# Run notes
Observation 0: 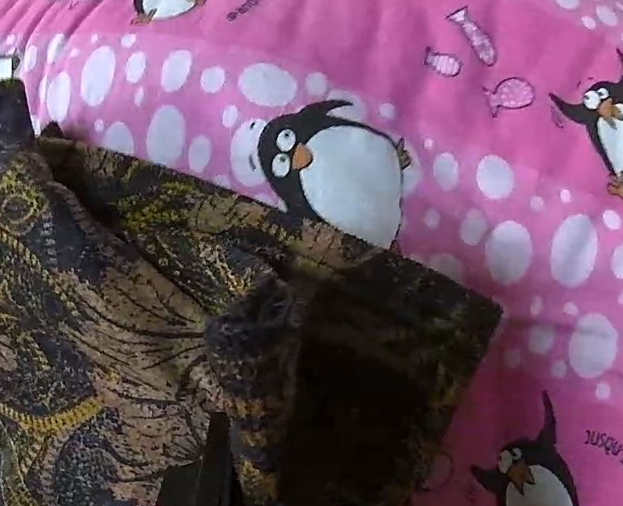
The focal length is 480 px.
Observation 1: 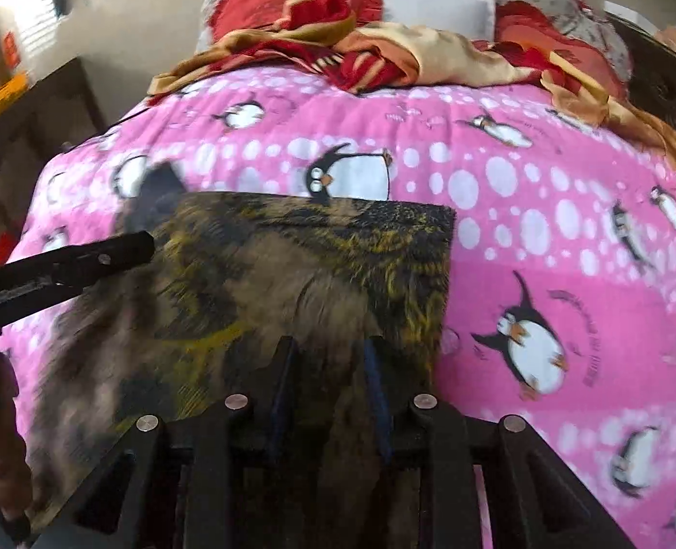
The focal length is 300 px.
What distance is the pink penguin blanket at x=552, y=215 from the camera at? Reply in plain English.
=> Approximately 13cm.
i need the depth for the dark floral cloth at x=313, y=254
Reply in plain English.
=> Its depth is about 14cm.
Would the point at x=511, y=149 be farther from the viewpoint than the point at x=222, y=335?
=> yes
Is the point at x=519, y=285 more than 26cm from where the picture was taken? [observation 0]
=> no
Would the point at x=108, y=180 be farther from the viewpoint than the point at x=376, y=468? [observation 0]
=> yes
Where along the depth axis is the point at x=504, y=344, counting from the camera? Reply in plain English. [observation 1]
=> Roughly 12cm.
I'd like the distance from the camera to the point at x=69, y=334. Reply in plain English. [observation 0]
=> Somewhere near 12cm.
